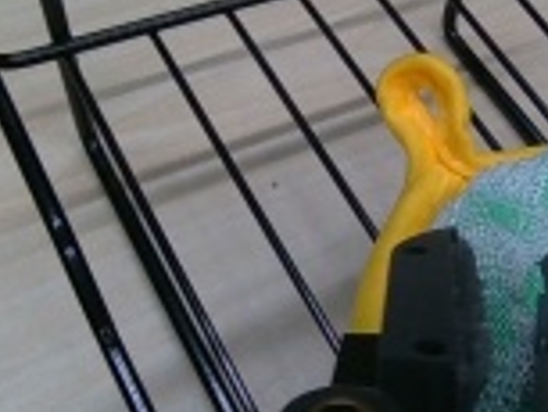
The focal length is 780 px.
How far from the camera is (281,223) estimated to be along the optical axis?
0.633 feet

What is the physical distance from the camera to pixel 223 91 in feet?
0.71

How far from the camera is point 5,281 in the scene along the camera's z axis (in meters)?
0.18

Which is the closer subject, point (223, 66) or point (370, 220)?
point (370, 220)

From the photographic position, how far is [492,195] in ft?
0.43

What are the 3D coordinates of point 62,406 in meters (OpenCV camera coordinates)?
(-0.041, 0.041, 0.166)

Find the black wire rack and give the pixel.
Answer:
[102, 324]

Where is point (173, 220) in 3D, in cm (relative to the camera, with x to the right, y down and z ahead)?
(-2.2, 0.4, 19.2)

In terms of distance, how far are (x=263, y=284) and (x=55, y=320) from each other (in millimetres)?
44

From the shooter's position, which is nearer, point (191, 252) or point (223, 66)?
point (191, 252)

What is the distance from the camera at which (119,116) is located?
0.685ft

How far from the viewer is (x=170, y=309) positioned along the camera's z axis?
0.581ft

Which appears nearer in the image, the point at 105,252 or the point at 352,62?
the point at 105,252

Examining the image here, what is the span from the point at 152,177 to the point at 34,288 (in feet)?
0.12

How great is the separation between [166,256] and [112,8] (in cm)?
8.2

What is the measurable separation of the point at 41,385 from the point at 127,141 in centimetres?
6.4

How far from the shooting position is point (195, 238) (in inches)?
7.46

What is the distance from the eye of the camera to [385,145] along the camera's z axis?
208 millimetres
